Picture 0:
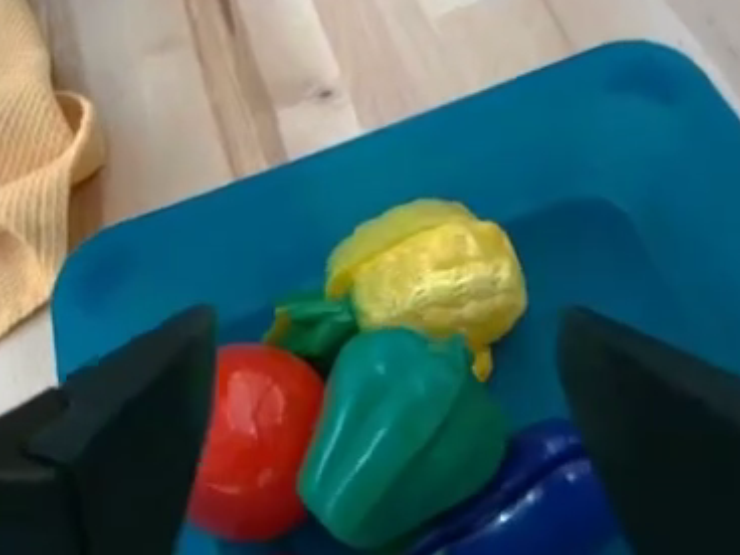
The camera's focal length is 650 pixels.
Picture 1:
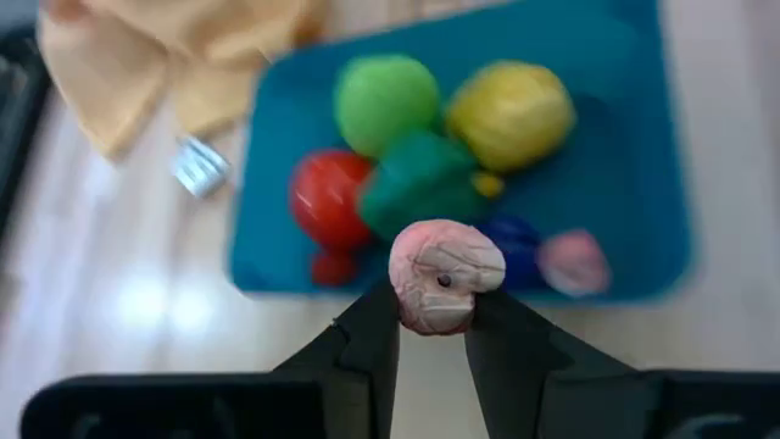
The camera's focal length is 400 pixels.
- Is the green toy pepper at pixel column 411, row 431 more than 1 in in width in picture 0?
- Yes.
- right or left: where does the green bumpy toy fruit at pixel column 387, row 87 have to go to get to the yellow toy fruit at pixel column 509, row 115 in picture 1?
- Right.
